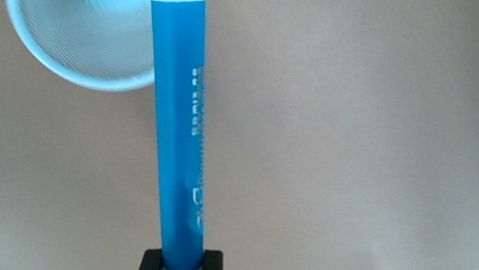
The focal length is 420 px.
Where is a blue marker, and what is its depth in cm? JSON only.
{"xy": [179, 5], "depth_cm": 11.5}
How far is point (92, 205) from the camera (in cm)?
41.3
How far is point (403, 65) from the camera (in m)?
0.368
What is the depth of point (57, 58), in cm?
21.3
